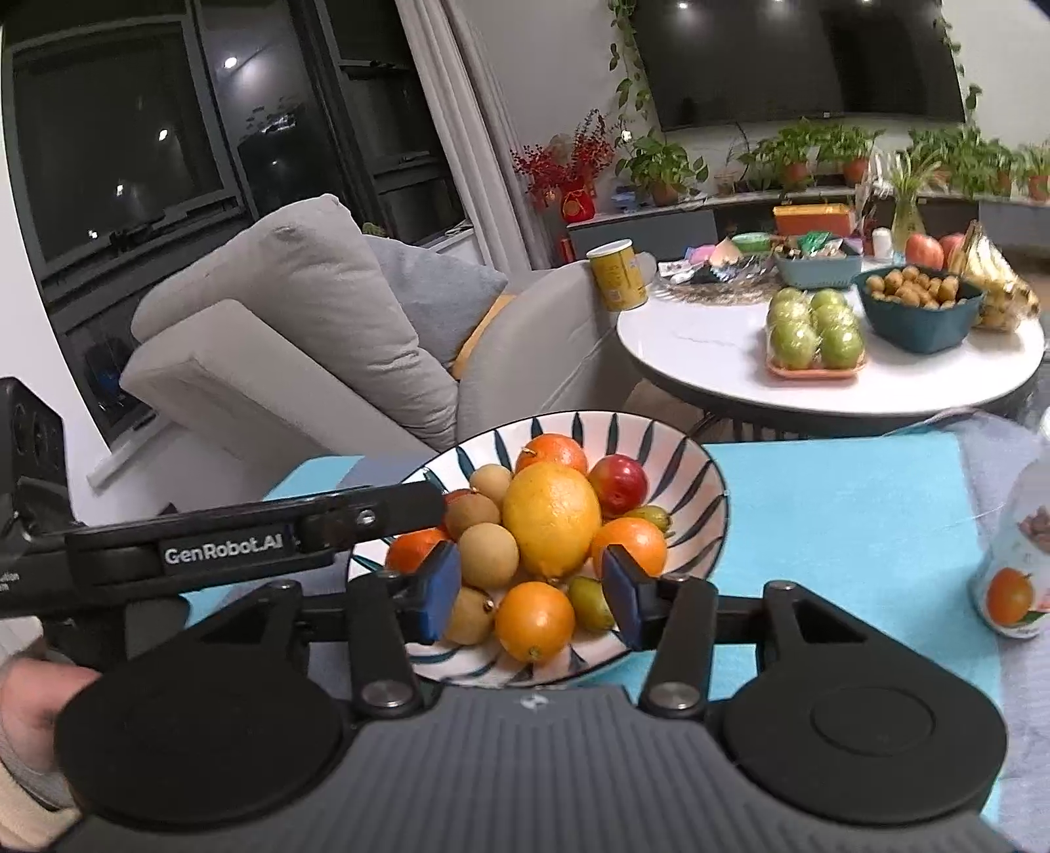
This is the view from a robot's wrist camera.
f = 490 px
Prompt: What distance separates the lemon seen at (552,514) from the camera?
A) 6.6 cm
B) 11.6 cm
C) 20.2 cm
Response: C

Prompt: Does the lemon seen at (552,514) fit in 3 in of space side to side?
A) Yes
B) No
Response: A

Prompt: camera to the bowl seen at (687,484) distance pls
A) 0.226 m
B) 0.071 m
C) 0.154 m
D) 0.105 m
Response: A

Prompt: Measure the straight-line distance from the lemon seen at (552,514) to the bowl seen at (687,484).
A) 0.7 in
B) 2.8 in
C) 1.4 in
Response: B

